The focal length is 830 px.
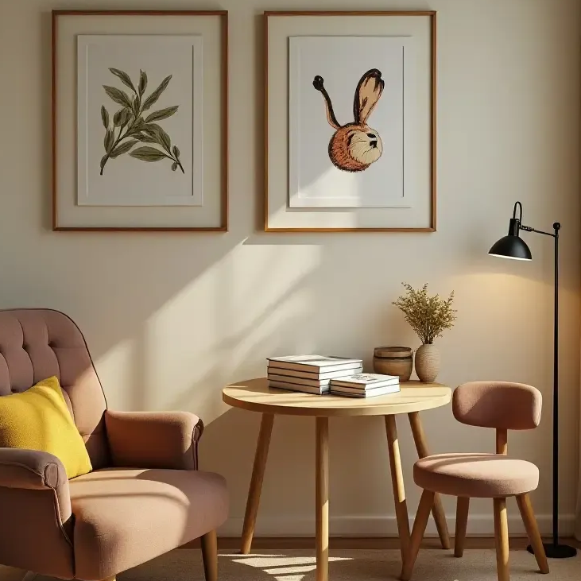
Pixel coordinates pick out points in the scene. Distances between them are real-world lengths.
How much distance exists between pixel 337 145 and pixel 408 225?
0.46m

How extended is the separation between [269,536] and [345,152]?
1.69 metres

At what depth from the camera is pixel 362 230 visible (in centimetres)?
358

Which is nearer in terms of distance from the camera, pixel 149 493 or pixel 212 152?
pixel 149 493

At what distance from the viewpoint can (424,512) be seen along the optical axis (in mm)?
3029

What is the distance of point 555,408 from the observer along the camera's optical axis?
11.0 ft

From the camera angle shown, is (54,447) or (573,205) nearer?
(54,447)

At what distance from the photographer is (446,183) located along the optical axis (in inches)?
142

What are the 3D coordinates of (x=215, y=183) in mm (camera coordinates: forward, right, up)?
(3591, -320, 460)

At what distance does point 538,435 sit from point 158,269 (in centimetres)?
181

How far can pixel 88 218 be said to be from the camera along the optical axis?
358 centimetres

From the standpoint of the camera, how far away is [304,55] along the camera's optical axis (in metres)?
3.56

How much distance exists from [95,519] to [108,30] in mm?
2108

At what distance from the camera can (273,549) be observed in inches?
135

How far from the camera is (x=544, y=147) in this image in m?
3.60

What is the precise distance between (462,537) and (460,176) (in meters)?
1.51

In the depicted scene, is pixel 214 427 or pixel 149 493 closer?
pixel 149 493

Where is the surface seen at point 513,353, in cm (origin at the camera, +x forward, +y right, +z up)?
(362, 97, -27)

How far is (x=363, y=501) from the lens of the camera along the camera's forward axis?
3.62m

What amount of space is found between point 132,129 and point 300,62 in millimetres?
769

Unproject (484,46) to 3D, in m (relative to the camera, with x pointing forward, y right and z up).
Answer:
(3.59, 0.84, 1.05)
